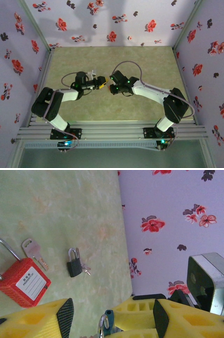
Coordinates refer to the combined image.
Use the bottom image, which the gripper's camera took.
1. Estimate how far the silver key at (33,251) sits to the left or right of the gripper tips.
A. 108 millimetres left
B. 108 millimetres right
A
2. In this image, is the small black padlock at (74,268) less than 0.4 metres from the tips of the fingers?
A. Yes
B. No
A
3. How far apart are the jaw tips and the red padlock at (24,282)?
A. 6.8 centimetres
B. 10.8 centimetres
B
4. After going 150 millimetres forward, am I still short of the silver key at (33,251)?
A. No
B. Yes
A
